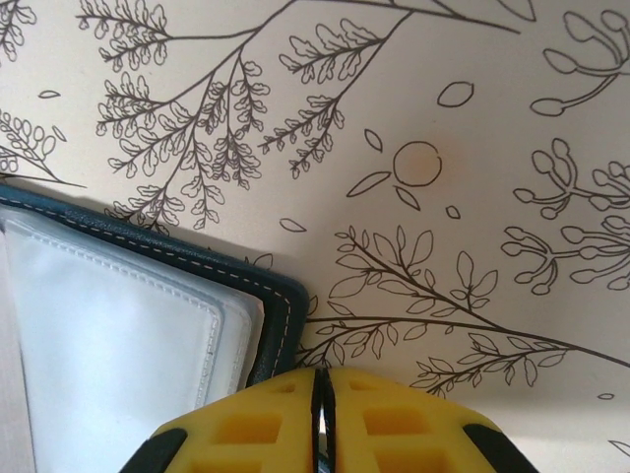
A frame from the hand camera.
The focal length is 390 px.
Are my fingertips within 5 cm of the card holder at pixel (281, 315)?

yep

